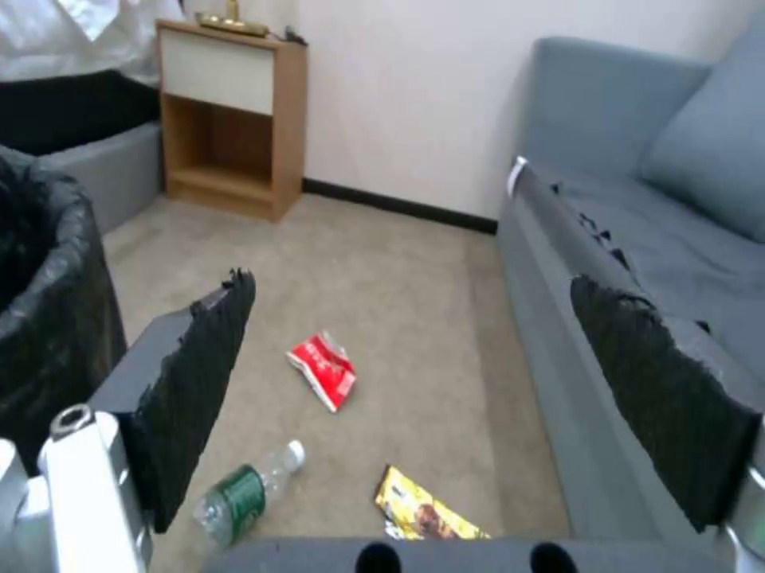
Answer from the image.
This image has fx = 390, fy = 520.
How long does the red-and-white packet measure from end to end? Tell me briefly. 151 mm, roughly.
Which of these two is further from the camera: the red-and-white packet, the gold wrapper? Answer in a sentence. That's the red-and-white packet.
